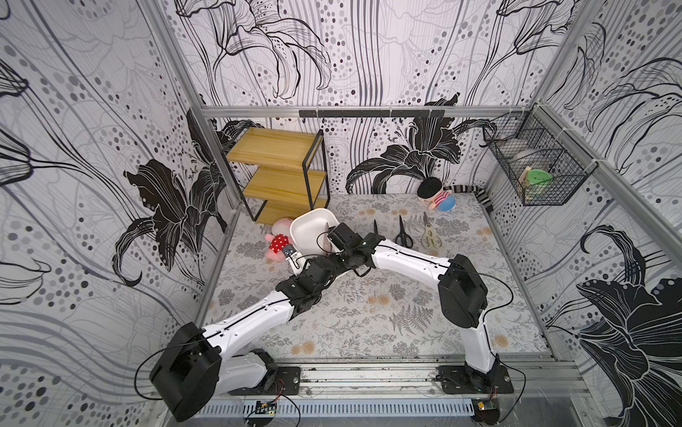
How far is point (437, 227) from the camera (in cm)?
111.6
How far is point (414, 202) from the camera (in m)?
1.21
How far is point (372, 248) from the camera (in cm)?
63.8
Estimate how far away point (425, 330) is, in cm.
84.7
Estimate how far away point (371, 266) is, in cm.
66.1
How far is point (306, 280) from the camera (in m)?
0.65
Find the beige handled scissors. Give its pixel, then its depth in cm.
(428, 238), 106.7 cm
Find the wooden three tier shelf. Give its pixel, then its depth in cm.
(276, 175), 106.8 cm
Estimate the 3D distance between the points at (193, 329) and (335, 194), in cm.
90.4
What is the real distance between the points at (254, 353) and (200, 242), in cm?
52.0
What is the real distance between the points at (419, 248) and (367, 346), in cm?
42.9
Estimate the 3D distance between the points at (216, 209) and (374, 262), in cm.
78.6
